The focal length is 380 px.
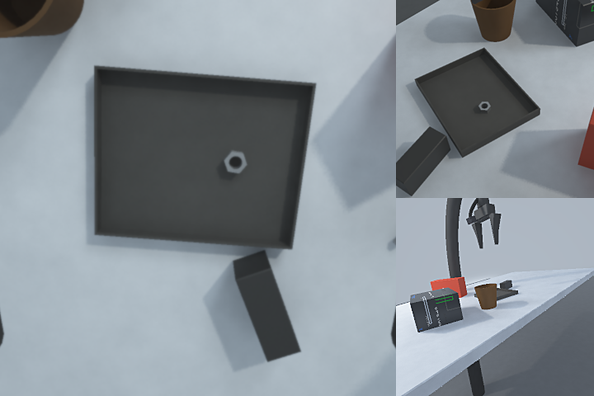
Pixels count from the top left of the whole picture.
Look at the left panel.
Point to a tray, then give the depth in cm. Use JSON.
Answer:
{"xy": [186, 151], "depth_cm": 30.9}

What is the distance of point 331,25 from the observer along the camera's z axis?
0.28 meters

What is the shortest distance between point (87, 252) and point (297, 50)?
0.787 ft

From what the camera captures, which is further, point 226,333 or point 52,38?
point 226,333

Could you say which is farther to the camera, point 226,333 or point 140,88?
point 226,333

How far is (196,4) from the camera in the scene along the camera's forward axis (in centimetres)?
28.3

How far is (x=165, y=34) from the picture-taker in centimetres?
28.9

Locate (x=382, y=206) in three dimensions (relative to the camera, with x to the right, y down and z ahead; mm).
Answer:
(155, 7, 319)

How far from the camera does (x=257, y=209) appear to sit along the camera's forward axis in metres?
0.32

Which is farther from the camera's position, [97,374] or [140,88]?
[97,374]

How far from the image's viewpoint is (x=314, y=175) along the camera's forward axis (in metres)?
0.31

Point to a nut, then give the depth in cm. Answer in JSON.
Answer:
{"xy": [237, 168], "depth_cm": 30.4}

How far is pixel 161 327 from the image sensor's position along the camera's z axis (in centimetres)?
35.6

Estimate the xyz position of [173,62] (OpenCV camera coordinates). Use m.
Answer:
(-0.019, -0.104, 0.294)

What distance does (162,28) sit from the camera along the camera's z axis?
28.8cm

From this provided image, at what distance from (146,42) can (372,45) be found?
0.17 m

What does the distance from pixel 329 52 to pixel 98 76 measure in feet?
0.57

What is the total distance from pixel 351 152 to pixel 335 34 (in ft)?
0.30

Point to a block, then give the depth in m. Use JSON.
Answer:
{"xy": [265, 306], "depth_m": 0.305}

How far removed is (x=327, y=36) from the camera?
286 millimetres
